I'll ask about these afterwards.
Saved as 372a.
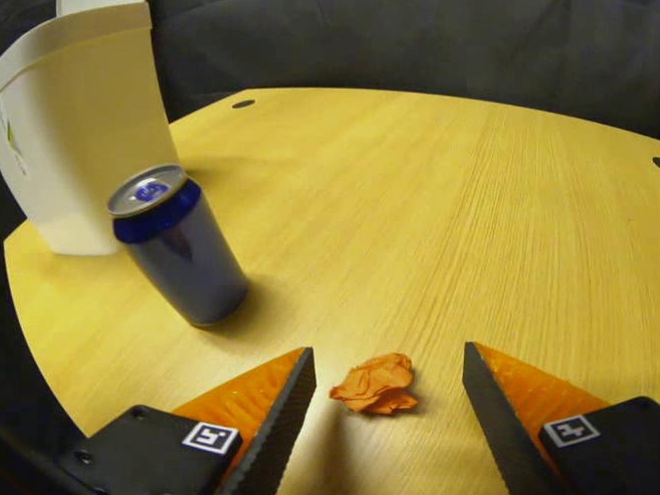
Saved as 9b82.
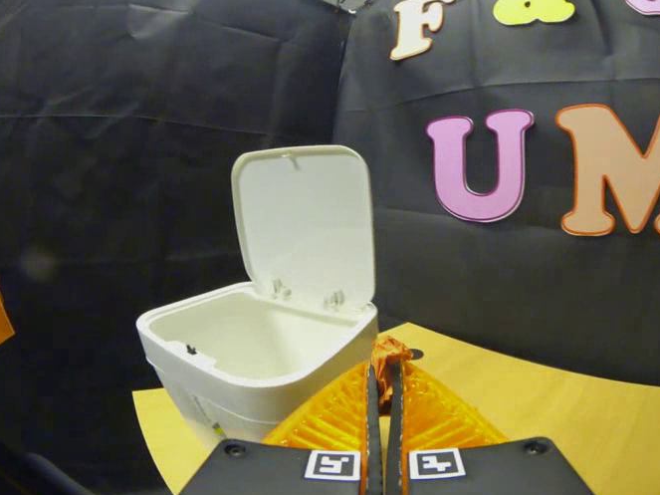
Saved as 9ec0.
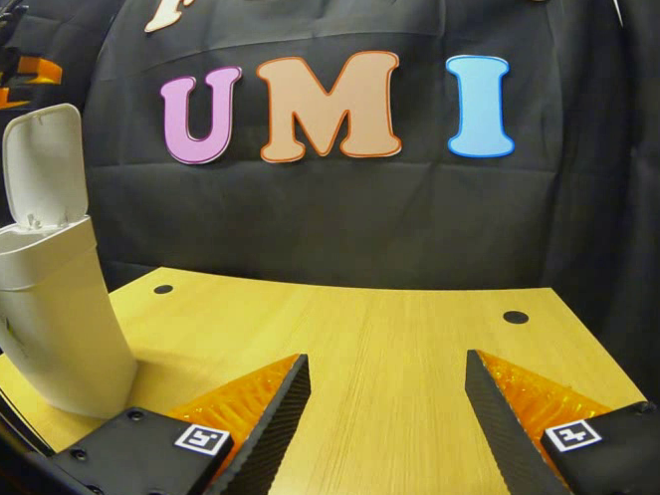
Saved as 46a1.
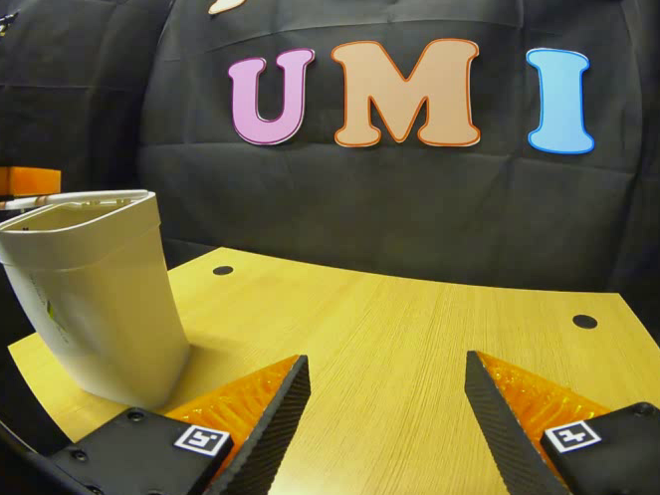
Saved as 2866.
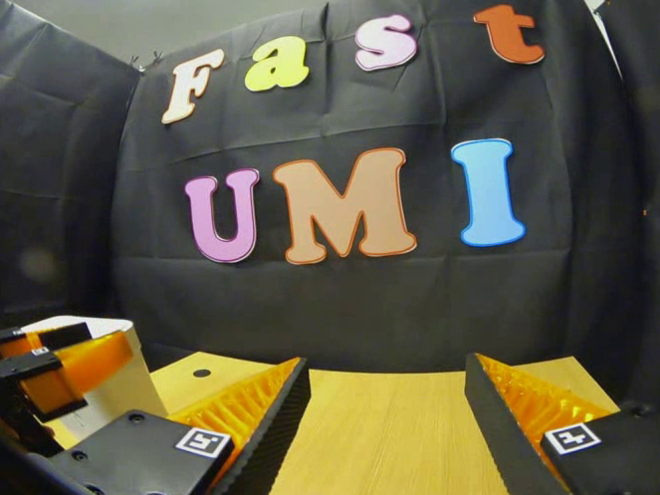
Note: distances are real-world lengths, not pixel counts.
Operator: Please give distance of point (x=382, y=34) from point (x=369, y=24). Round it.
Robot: 3 inches
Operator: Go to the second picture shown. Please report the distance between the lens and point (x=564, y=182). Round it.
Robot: 21 inches
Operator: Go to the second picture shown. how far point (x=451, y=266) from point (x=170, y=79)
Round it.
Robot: 48 inches
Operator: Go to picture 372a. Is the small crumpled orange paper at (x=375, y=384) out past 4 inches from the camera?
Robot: yes
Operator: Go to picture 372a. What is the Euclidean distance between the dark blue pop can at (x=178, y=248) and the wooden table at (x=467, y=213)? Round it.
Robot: 9 inches
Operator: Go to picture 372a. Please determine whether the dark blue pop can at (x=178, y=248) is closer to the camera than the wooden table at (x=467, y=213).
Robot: yes
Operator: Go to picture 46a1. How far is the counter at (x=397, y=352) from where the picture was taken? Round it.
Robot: 19 inches
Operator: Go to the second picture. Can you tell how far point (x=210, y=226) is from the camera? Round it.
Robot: 44 inches
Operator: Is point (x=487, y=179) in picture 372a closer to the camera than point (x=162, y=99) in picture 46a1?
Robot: yes
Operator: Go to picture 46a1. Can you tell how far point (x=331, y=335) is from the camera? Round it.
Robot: 21 inches
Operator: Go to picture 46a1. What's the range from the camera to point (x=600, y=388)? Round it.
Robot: 12 inches
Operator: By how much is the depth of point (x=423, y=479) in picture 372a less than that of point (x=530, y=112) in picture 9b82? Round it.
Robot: 18 inches
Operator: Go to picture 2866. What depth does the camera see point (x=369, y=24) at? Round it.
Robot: 31 inches
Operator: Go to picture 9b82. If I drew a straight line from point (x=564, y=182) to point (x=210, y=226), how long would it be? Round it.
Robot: 43 inches
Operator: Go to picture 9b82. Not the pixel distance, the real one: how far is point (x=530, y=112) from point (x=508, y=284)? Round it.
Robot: 18 inches
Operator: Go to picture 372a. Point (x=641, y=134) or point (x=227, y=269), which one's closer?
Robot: point (x=227, y=269)
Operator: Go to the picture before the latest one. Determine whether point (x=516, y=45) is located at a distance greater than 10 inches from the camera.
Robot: yes
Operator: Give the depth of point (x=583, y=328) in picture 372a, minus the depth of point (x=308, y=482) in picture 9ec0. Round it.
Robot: -4 inches
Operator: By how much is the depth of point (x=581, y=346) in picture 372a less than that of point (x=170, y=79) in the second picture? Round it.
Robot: 33 inches
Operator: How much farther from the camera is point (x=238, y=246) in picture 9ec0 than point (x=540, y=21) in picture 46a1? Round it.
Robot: 16 inches
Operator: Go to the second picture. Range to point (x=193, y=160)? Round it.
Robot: 42 inches
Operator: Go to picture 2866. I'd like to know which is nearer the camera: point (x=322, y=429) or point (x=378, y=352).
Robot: point (x=322, y=429)
